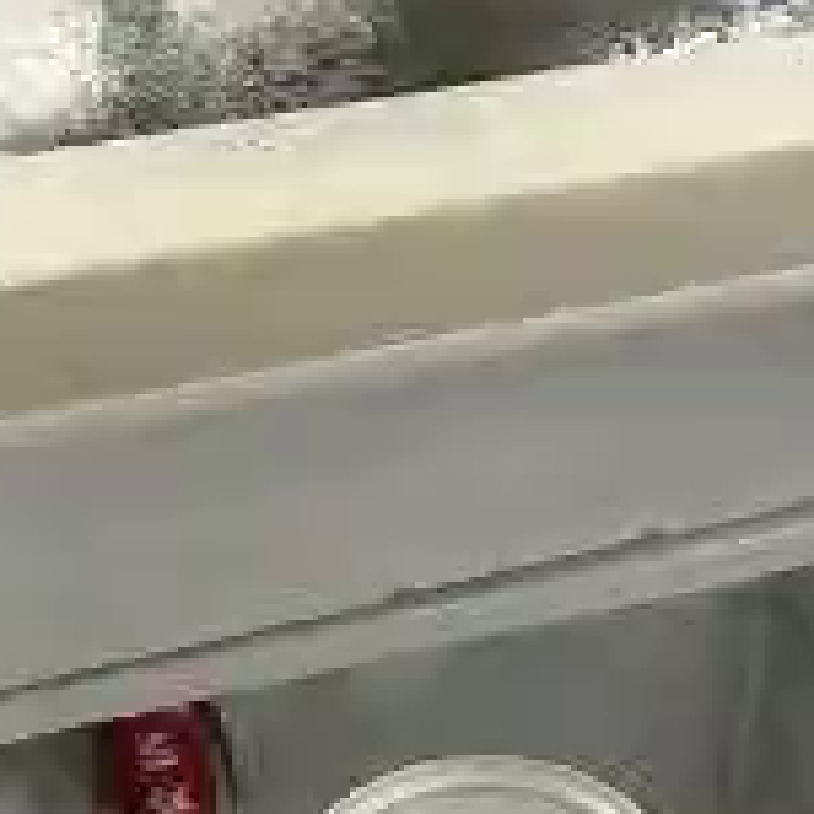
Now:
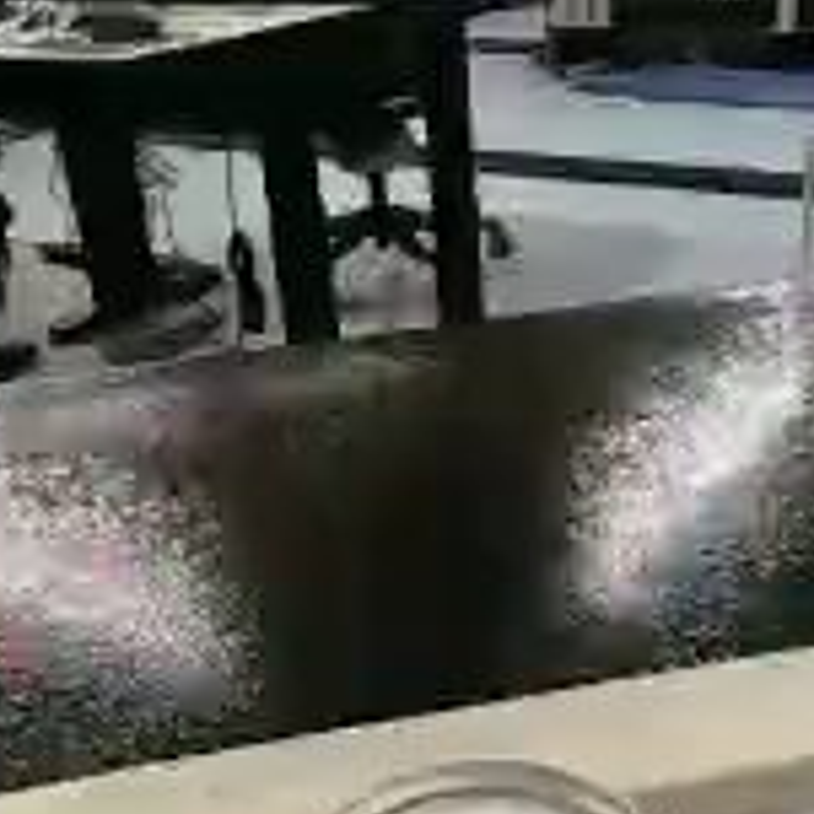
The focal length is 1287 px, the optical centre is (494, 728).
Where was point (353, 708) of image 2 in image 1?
[131, 124]
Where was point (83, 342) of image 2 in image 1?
out of view
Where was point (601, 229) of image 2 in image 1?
out of view
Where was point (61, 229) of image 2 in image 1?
out of view
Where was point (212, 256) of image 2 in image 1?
out of view
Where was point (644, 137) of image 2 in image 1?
out of view
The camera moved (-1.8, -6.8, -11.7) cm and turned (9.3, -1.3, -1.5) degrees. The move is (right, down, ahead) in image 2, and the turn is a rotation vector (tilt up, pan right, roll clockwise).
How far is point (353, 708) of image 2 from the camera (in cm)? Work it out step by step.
Match in image 1: (131, 124)
Lens distortion: small
Without the rotation = (131, 124) rotated by (-9.3, 1.3, 1.5) degrees = (195, 357)
Disparity in y = 357 − 708 = -351 px
Pixels from centre = 357 − 728 = -371 px
Depth = (focal length × move down − pixels from centre × move ahead) ÷ disparity = (1287 × (-6.8) − (-371) × (-11.7)) ÷ (-351) = (-8751.6 − 4340.7) ÷ (-351) = -13092.3 ÷ (-351) = 37.3 cm
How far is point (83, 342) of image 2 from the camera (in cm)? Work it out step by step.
Match in image 1: out of view, so can't triangulate
Estimated depth ≈ 317.3 cm
